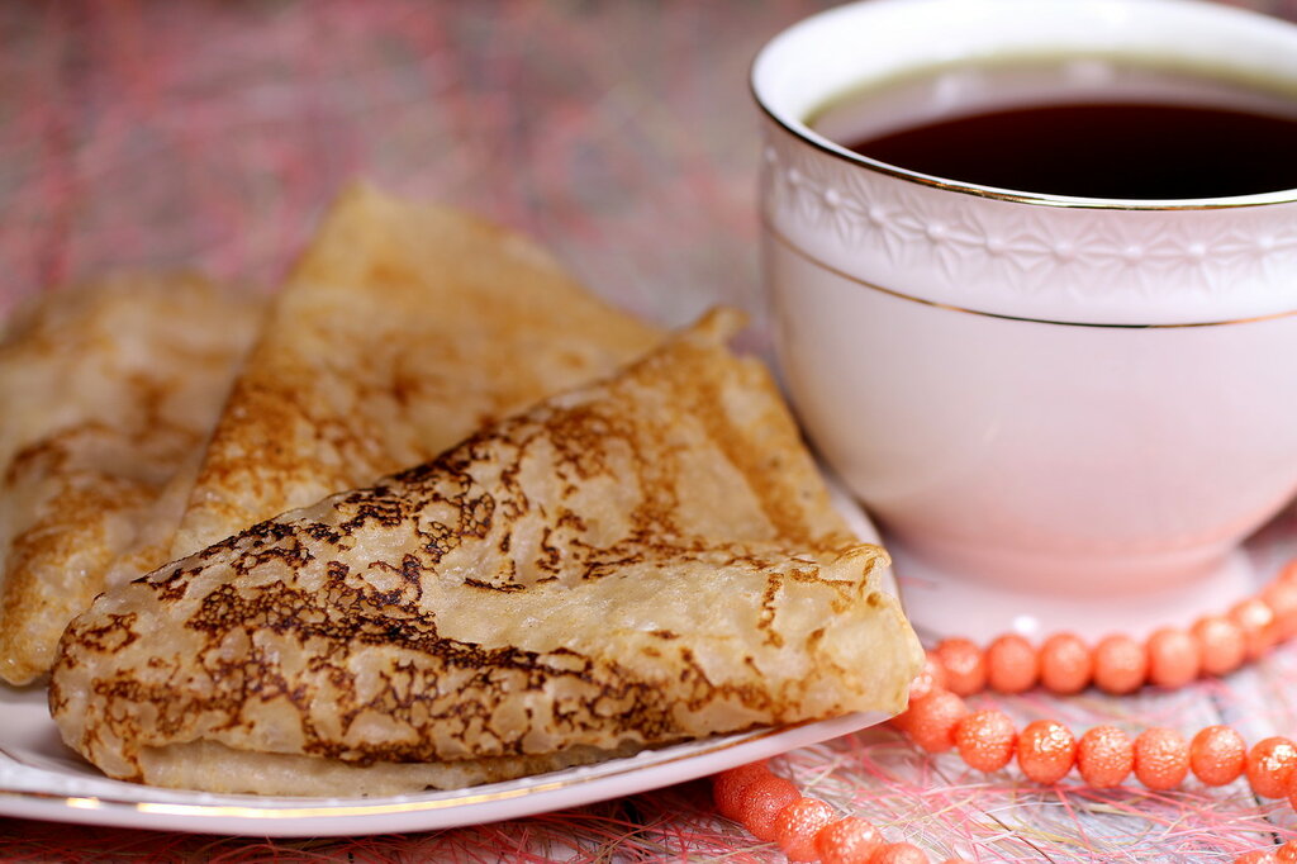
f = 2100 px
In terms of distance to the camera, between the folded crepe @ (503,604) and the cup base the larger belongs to the cup base.
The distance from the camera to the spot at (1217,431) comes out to twenty-eight centimetres.
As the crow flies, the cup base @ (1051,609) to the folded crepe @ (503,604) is nine centimetres.
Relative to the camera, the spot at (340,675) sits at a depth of twenty-five centimetres.
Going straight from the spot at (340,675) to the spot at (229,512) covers four centimetres.
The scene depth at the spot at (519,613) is twenty-six centimetres.
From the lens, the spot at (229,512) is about twenty-eight centimetres away.
